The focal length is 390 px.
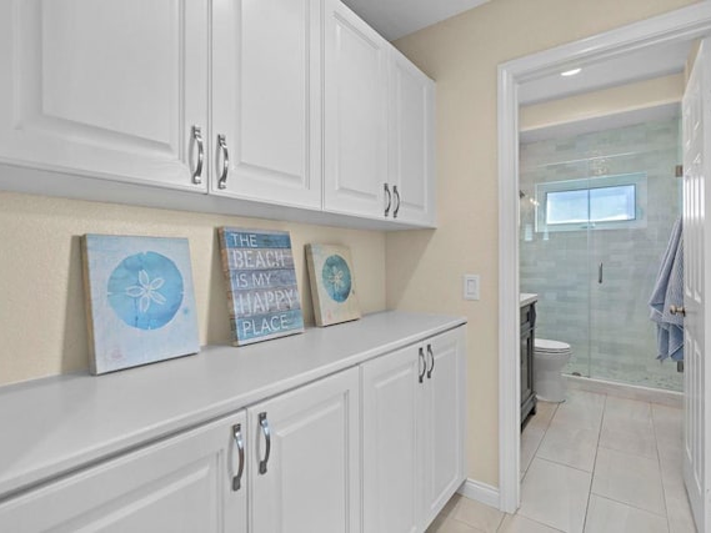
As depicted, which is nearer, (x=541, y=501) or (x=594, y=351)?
(x=541, y=501)

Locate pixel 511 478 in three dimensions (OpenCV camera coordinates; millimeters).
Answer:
(754, 1027, 1888)

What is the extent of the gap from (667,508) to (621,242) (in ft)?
7.92

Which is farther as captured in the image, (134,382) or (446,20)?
(446,20)

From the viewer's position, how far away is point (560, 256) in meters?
3.94

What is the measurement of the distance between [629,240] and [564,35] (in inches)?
98.7

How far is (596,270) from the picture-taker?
3740 mm

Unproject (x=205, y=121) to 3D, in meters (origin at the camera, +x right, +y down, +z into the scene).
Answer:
(-0.40, -0.39, 1.03)

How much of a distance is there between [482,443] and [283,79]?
1.90m

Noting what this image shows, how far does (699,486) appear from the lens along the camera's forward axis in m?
1.71

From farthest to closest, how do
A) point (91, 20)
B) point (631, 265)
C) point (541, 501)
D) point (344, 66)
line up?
point (631, 265) → point (541, 501) → point (344, 66) → point (91, 20)

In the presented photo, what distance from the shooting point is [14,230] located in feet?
3.07

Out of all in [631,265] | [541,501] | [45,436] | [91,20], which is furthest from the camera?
[631,265]

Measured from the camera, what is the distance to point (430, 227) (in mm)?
2111

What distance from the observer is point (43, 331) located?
3.22ft

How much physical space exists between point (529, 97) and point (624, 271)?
180 centimetres

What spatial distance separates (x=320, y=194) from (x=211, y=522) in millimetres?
1018

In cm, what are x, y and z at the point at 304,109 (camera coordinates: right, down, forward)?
(-18, -55, 134)

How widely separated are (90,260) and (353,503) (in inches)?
41.4

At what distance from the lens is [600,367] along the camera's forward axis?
369 cm

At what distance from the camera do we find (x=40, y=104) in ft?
2.43

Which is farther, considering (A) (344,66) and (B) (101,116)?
(A) (344,66)

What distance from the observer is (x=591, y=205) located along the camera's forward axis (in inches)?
149
